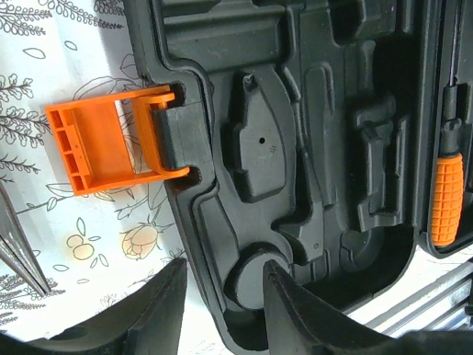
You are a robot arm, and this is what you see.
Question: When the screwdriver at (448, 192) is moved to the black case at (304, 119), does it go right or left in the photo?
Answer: left

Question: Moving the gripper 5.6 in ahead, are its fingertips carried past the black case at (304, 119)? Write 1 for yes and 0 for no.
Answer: 1

